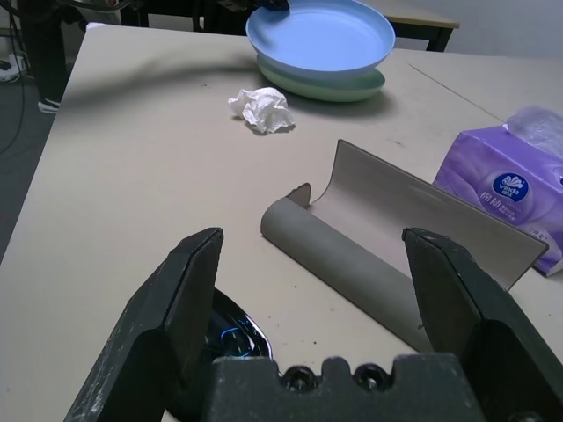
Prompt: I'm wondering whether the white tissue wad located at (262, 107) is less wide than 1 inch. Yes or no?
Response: No.

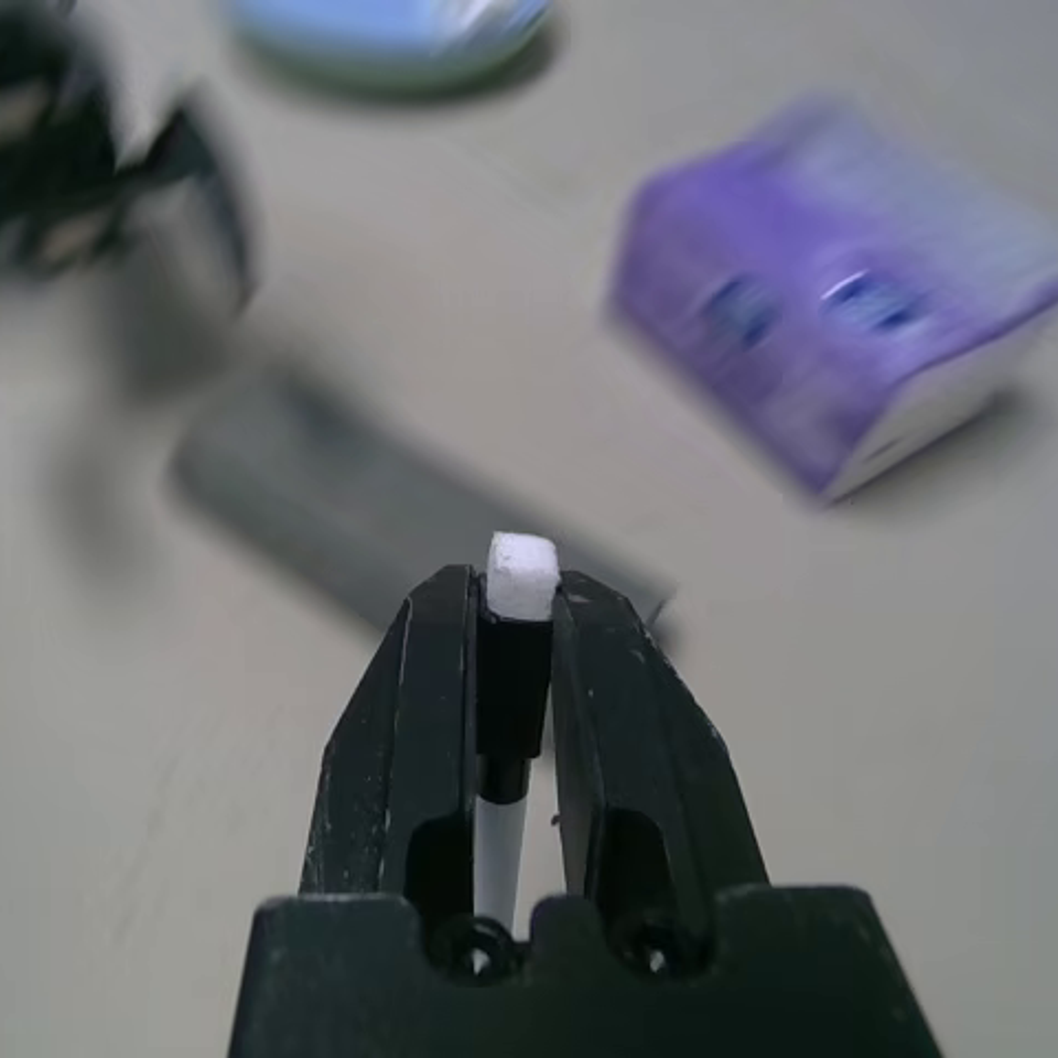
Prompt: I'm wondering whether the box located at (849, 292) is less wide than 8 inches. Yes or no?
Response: Yes.

